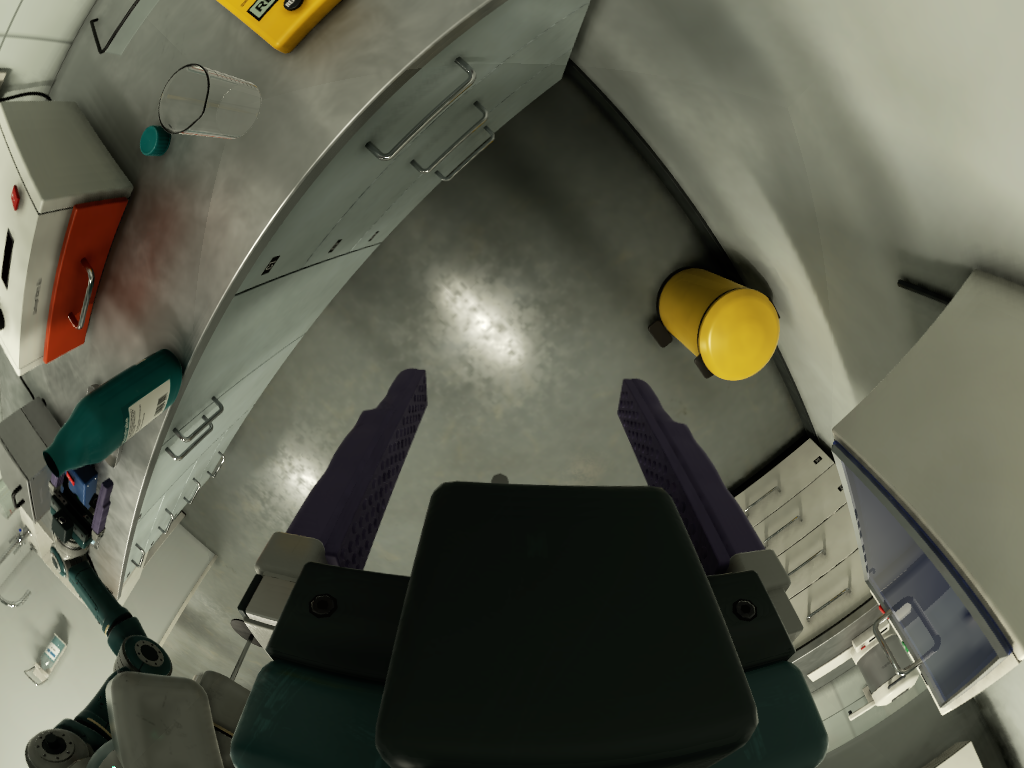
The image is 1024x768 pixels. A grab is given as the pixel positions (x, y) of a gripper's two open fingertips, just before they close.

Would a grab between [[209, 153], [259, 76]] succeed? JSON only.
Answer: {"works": false, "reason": "slips"}

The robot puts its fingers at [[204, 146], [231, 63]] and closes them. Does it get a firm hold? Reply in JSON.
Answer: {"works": true}

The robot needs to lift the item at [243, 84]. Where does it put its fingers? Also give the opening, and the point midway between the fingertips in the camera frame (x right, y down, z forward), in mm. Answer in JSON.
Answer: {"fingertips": [[206, 143], [234, 68]], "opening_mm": 79, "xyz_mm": [-277, -263, 252]}

